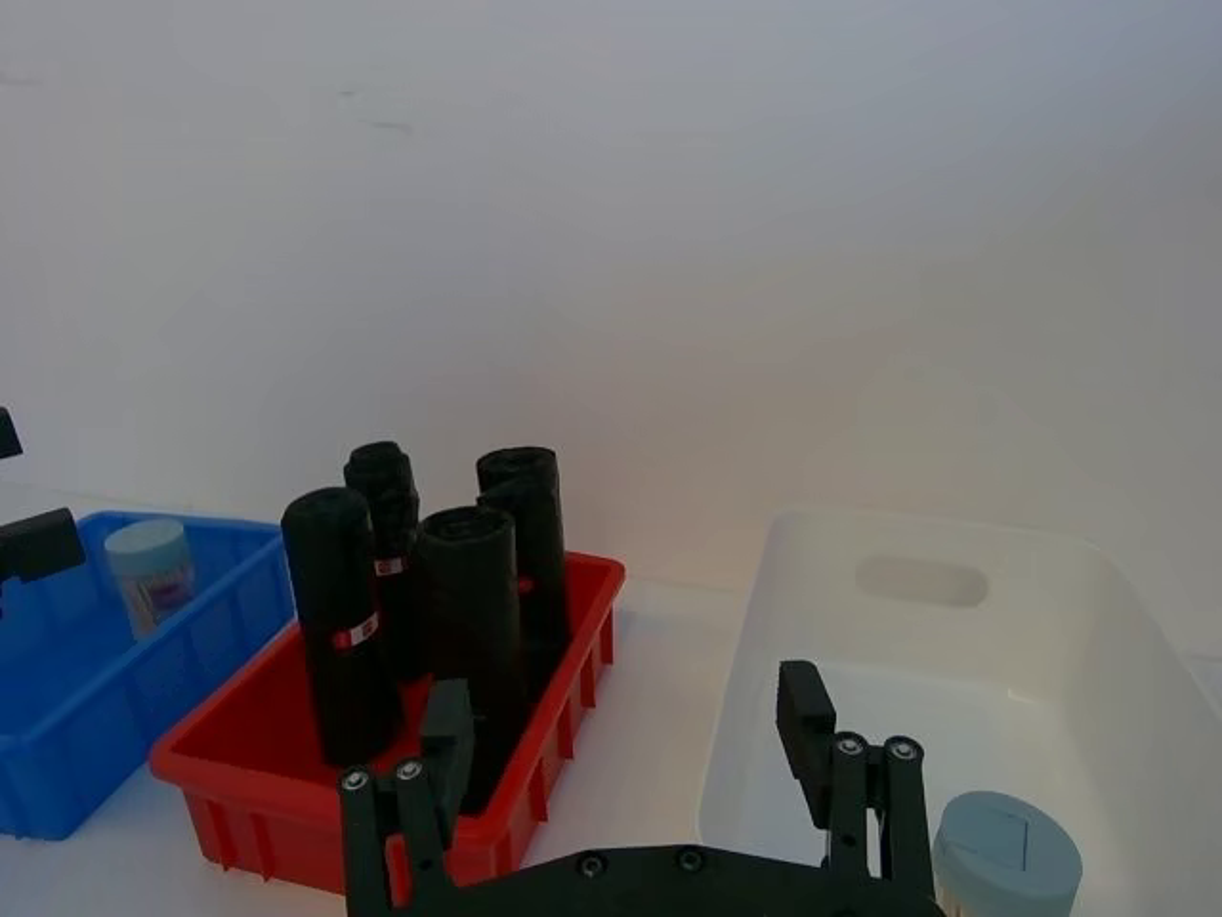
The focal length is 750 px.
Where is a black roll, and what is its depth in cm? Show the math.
Position in the image: (329, 543)
Edge pixels: (302, 633), (379, 620)
Size in pixels = sqrt((379 - 302)**2 + (633 - 620)**2) = 78 px
Real size ~ 3.9 cm
Distance from the camera = focal length * real size / size in pixels = 750 * 3.9 / 78 = 37.5 cm
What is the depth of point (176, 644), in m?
0.45
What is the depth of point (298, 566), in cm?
38.0
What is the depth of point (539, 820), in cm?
39.5
